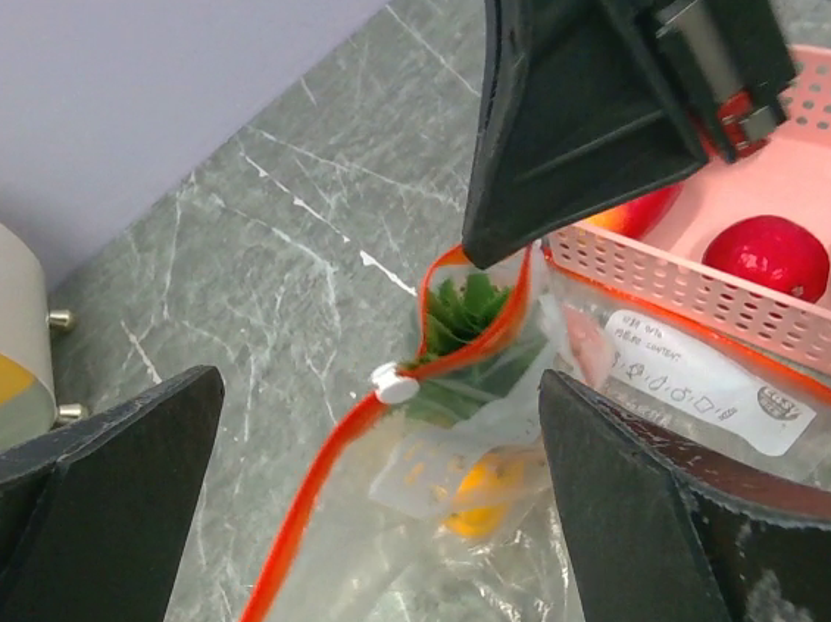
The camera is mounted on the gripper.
- Tell me the sideways distance I'd have to cover to line up with the orange strip seen at (x=819, y=390). Report lengths in cm.
= right: 27.4
- distance camera the orange strip seen at (x=819, y=390)
Report lengths in cm.
= 37.7
